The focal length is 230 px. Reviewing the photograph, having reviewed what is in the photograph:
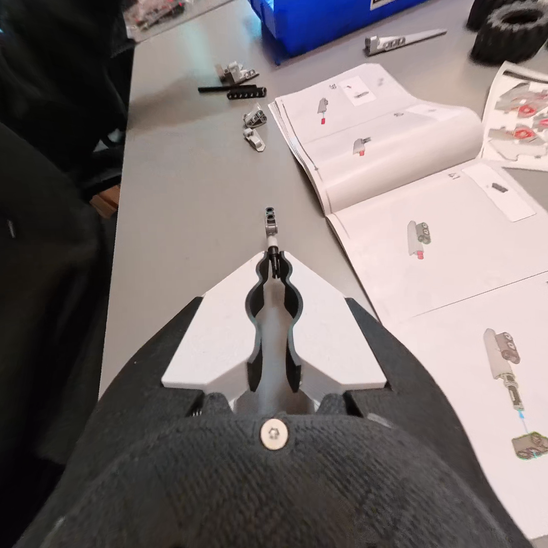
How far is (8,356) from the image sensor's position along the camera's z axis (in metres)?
0.176

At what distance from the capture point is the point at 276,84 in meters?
0.299

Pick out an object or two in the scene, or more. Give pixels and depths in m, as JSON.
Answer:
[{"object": "grey table", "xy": [184, 189], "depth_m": 0.249}, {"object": "black beam", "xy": [246, 92], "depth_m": 0.294}, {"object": "small lego assembly", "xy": [271, 229], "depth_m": 0.155}, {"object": "sticker sheet", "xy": [521, 118], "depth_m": 0.190}, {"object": "open instruction booklet", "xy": [439, 237], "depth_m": 0.160}]

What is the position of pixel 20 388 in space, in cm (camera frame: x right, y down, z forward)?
(-19.3, 8.7, 17.5)

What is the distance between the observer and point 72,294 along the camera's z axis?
222mm

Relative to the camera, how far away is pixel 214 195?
0.767 ft

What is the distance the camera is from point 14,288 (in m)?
0.193

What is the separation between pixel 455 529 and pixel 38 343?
0.272 meters

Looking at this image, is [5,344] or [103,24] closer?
[5,344]

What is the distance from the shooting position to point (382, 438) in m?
0.049

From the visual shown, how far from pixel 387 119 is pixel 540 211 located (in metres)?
0.138

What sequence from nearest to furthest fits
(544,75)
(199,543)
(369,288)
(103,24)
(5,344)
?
(199,543) < (369,288) < (5,344) < (544,75) < (103,24)

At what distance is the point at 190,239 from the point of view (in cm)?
21.5

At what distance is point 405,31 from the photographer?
28.4 centimetres

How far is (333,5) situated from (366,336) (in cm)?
40.6

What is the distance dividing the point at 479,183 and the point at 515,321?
10.1 centimetres

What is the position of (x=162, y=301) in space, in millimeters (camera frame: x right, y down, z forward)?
(-94, 23, 193)

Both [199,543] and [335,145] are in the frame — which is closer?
[199,543]
